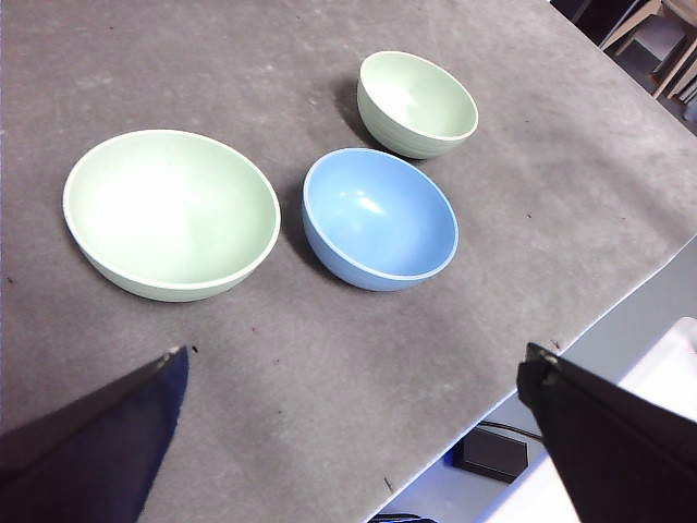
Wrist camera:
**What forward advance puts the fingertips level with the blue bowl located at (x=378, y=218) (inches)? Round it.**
13 inches

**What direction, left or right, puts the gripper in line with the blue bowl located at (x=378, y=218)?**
right

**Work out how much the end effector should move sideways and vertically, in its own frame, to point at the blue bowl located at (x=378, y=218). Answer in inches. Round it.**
1 inch right; 2 inches down

